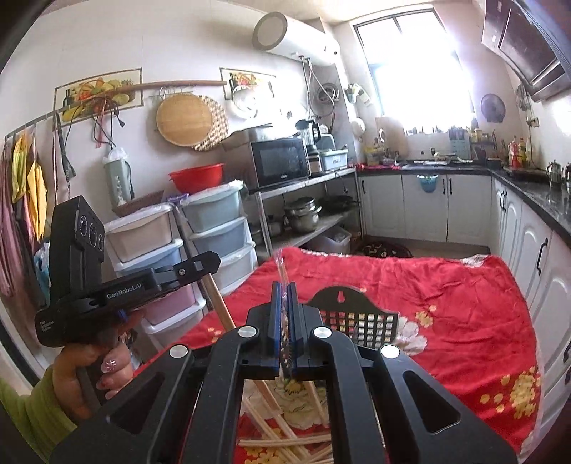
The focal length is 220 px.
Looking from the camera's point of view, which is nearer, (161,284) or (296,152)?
(161,284)

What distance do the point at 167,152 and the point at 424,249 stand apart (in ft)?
7.011

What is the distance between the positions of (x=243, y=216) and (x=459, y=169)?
1632 millimetres

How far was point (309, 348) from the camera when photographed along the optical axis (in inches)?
2.95

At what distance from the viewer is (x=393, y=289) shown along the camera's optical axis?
1.559 feet

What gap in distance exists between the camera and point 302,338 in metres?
0.078

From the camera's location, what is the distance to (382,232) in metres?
1.944

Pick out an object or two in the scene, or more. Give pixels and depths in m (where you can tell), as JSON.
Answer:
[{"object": "wooden stick", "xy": [221, 303]}, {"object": "thin clear wrapper strip", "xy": [282, 268]}, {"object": "cloth", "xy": [464, 303], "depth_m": 0.337}, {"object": "green sleeve", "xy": [32, 418]}]

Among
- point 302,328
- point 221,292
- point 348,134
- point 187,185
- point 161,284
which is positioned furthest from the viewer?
point 348,134

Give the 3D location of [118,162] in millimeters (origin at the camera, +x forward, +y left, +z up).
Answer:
(831, 835, 368)

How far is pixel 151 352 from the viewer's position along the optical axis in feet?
2.991

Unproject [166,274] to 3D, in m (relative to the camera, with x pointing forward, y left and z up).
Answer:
(0.143, 0.085, -0.029)

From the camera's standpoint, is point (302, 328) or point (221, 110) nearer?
point (302, 328)

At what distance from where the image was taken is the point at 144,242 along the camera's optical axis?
0.787m

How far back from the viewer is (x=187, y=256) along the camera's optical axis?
989 mm

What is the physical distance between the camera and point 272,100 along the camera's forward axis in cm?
159.9

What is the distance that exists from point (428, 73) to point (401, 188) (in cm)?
144.5

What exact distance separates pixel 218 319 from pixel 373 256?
1.613 m
